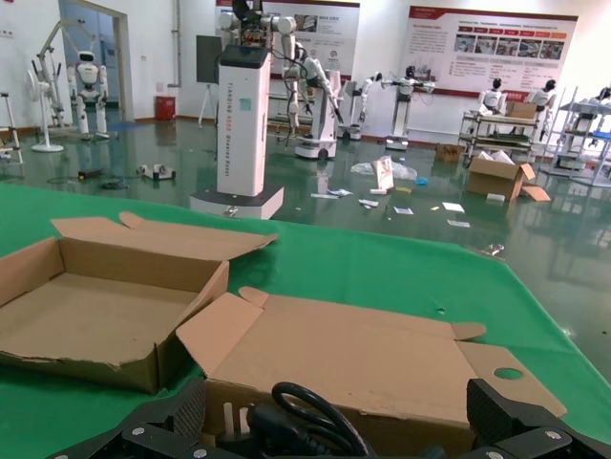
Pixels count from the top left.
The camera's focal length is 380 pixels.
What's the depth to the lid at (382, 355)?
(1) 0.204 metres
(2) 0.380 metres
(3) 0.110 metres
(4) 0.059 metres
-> (2) 0.380 metres
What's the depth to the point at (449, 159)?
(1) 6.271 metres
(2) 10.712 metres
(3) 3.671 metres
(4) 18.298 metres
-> (1) 6.271 metres
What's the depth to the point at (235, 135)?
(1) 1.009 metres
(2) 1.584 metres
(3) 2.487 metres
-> (3) 2.487 metres
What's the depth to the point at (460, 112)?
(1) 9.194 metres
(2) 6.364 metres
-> (2) 6.364 metres
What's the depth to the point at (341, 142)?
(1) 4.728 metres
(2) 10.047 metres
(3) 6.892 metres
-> (3) 6.892 metres
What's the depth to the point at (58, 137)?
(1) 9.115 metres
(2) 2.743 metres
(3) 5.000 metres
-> (3) 5.000 metres
